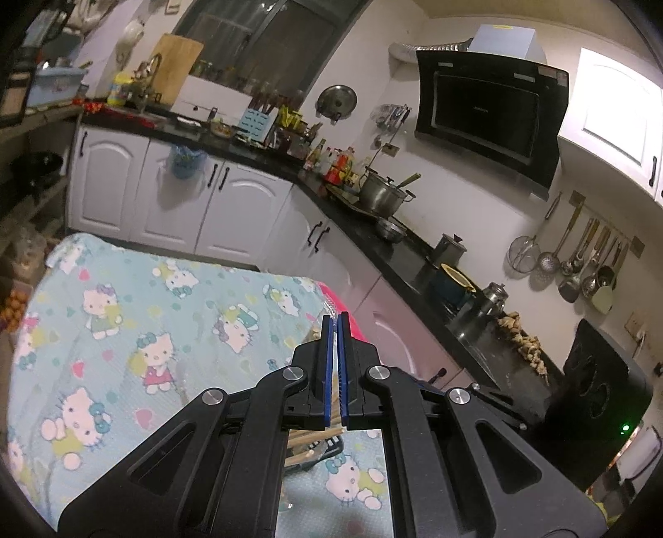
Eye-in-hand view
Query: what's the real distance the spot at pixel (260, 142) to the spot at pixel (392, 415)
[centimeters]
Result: 185.2
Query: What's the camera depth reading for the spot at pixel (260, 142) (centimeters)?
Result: 159.9
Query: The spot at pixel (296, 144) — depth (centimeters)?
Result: 165.0
